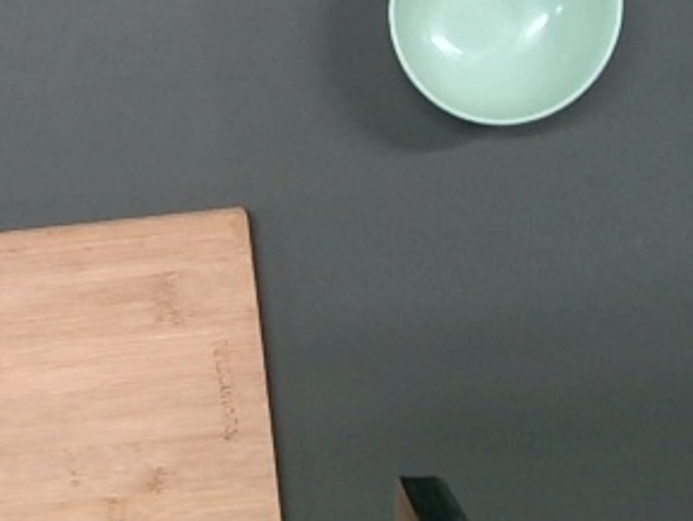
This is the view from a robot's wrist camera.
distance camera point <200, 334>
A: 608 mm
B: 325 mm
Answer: A
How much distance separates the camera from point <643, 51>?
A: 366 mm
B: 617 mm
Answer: B
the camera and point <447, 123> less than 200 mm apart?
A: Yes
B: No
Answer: B
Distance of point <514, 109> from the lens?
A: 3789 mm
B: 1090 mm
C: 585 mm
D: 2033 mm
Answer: C
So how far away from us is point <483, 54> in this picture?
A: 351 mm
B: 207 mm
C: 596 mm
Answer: C
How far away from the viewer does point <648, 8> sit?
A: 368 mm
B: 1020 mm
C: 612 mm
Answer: C
